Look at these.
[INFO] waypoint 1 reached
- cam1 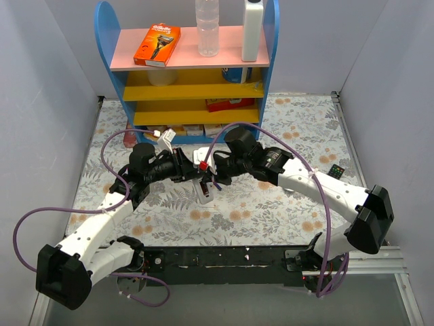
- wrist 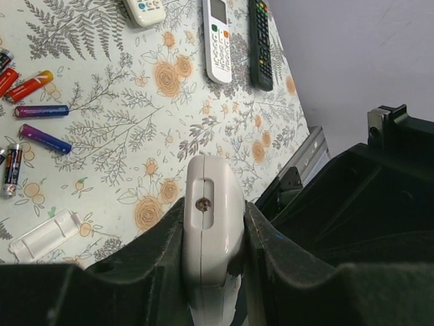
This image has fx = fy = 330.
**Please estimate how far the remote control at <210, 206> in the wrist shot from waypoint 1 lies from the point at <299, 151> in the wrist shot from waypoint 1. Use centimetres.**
Approximately 62 centimetres.

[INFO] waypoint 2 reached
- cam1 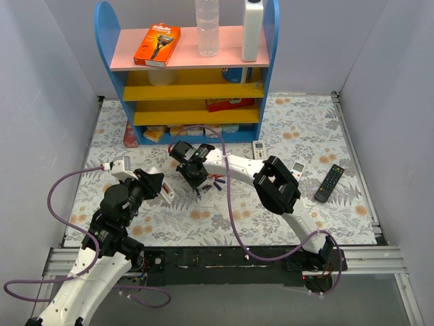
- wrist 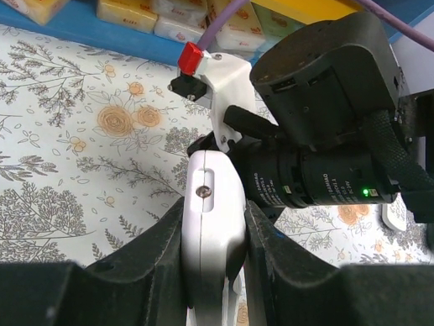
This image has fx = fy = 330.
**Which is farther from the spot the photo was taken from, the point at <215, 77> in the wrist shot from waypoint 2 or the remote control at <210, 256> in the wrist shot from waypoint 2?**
Probably the point at <215, 77> in the wrist shot from waypoint 2.

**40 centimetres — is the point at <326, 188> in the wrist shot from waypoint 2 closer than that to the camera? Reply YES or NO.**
YES.

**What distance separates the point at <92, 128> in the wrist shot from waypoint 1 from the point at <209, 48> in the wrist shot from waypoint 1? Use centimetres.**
22 centimetres

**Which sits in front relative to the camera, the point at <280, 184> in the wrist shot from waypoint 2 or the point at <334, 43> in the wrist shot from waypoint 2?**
The point at <334, 43> in the wrist shot from waypoint 2 is closest.

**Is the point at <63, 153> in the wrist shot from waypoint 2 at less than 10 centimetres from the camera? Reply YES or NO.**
NO.

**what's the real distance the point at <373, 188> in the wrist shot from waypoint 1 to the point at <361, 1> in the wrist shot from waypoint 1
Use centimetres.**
About 61 centimetres apart.

